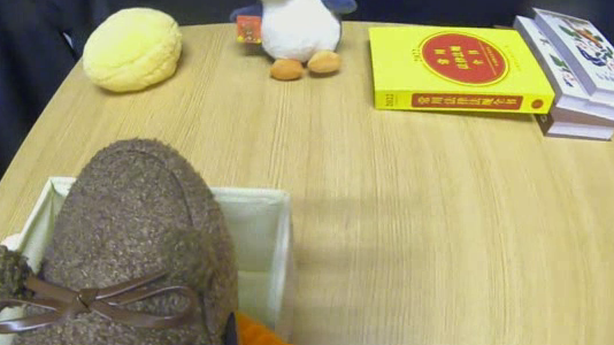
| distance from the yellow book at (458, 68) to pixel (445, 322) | 38.9 centimeters |
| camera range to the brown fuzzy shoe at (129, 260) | 11.9 centimeters |
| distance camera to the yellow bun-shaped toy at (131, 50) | 49.4 centimeters |
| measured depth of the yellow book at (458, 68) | 51.1 centimeters |
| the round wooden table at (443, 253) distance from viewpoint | 39.1 centimeters |
